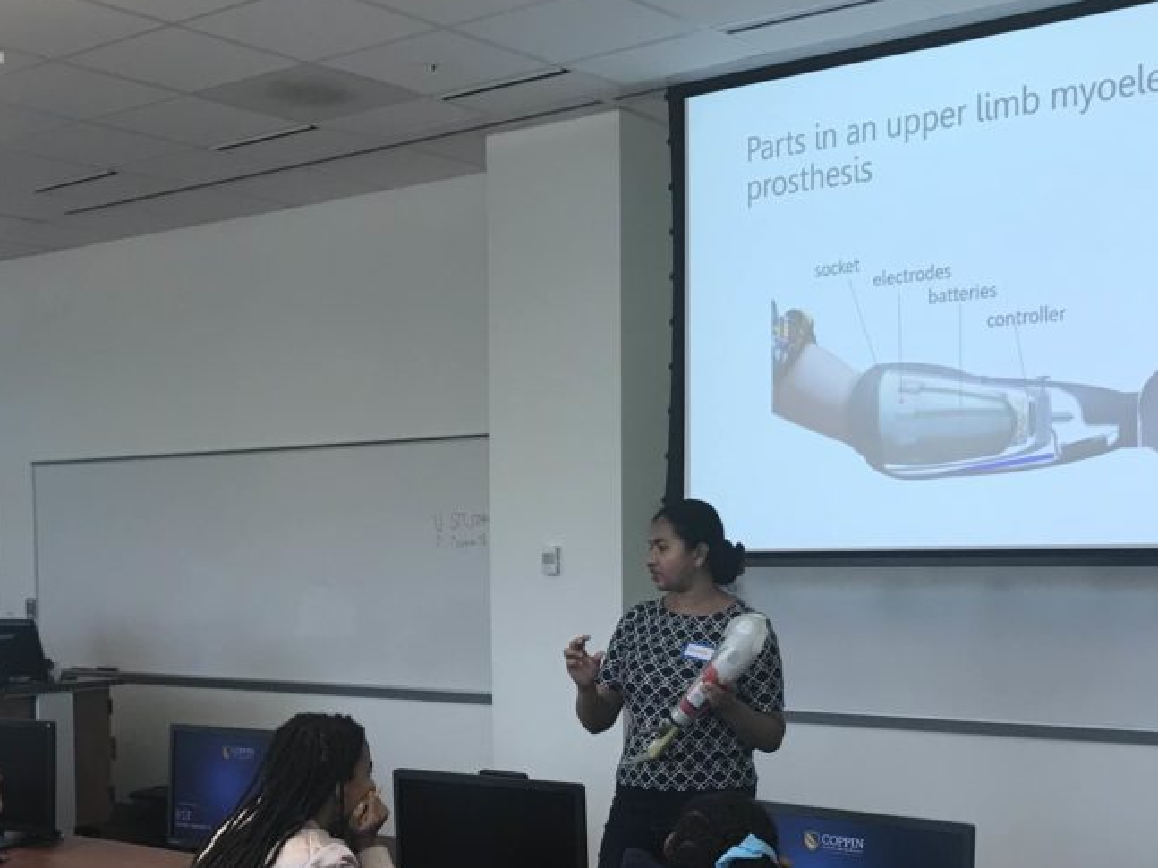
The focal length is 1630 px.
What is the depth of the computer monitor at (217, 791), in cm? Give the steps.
Edges: (196, 725), (196, 851)
Actual size: about 35.5 cm
Size in the image = 851 - 725 = 126 px
Depth = focal length * actual size / size in the image = 1630 * 35.5 / 126 = 459.2 cm
